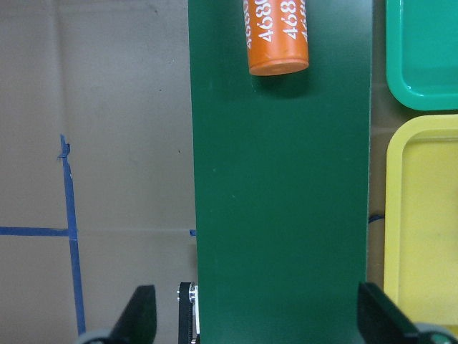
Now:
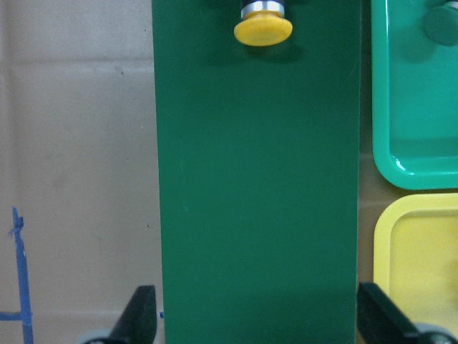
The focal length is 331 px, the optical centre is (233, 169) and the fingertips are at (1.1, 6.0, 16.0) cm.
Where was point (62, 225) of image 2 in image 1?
[103, 150]
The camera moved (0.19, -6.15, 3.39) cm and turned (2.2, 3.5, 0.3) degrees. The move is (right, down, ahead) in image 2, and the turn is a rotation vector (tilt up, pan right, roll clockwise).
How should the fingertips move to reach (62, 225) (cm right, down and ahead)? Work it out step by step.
Same point in image 1: (103, 150)
Lens distortion: small
Without the rotation = (103, 150) rotated by (-2.2, -3.5, -0.3) degrees = (79, 163)
Shift in y = 163 - 225 = -62 px
Pixels from centre = 163 - 169 = -6 px
Depth = (focal length * move down - pixels from centre * move ahead) / shift = (331 * (-6.15) - (-6) * 3.39) / (-62) = (-2035.65 - (-20.34)) / (-62) = -2015.31 / (-62) = 32.5 cm
Right of the camera = (x - centre x) * depth / focal length = (62 - 233) * 32.5 / 331 = -16.8 cm
Down from the camera = (y - centre y) * depth / focal length = (225 - 169) * 32.5 / 331 = 5.5 cm
From the fingertips = (right, down, depth) - fingertips = (-16.8, 5.5, 32.5) - (1.1, 6.0, 16.0) = (-17.9, -0.5, 16.5) cm
Would closing now pinch that exact spot? no
